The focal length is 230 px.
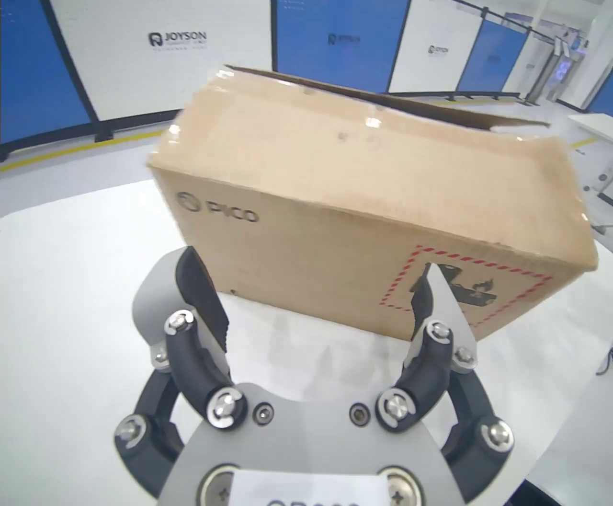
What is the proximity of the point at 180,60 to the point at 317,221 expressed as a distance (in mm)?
2302

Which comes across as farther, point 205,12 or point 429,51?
point 429,51

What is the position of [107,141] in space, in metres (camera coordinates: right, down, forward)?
(-1.584, -0.869, 1.670)

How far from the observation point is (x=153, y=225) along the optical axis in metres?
0.340

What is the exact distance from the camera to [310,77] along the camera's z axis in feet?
7.145

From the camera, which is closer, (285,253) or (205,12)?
(285,253)

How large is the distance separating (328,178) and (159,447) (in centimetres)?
15.2

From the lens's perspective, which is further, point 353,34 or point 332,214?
point 353,34

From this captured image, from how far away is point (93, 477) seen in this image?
0.163m

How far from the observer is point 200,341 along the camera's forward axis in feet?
0.261

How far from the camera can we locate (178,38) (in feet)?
5.046

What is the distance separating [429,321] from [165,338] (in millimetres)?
95

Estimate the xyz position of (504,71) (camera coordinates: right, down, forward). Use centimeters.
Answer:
(306.7, -291.5, 330.1)

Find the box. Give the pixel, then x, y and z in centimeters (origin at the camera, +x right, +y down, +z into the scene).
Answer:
(364,192), at (3.5, -4.0, 15.1)

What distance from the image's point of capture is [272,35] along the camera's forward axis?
5.878ft

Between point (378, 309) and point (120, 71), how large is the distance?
93.17 inches

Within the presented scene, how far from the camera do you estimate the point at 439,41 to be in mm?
2484

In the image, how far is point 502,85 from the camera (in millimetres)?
3521
